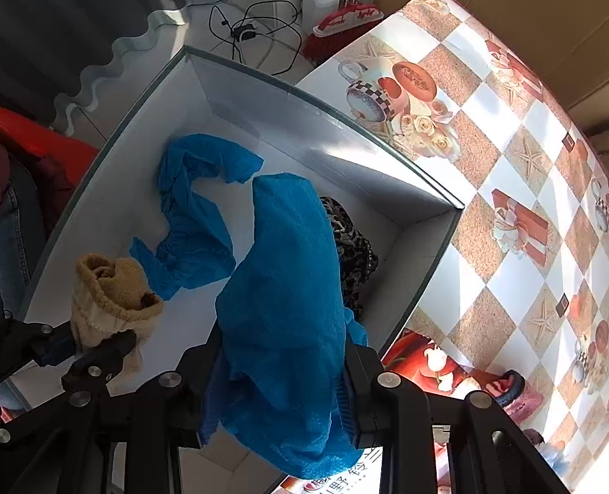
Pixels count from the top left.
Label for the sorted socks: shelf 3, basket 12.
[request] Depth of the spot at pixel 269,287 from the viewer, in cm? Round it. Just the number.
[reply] 9
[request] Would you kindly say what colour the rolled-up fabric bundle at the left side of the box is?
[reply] The rolled-up bundle is beige.
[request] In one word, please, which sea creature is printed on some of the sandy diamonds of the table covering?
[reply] Starfish
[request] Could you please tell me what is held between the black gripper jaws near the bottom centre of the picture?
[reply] A crumpled blue cloth
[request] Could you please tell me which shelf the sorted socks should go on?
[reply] The sorted socks should go on shelf 3.
